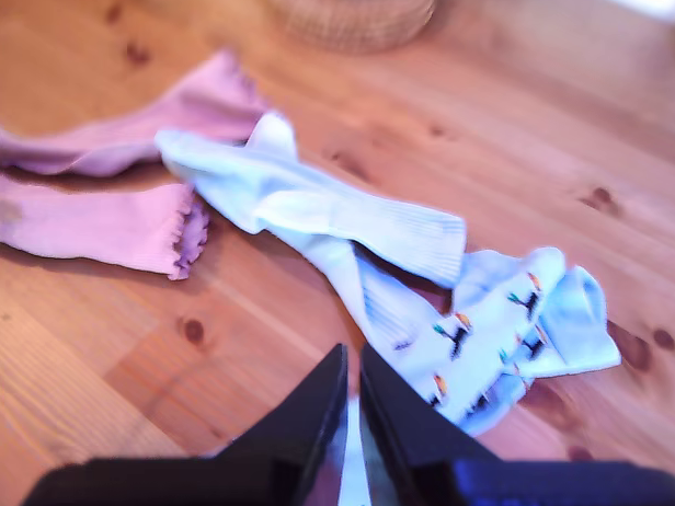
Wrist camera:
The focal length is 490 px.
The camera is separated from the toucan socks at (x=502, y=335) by 28.0 cm.
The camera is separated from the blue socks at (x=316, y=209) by 32.3 cm.
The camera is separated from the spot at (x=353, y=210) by 33.7 cm.
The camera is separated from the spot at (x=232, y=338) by 31.8 cm.
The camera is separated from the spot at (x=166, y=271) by 33.0 cm.
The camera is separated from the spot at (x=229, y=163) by 34.8 cm.
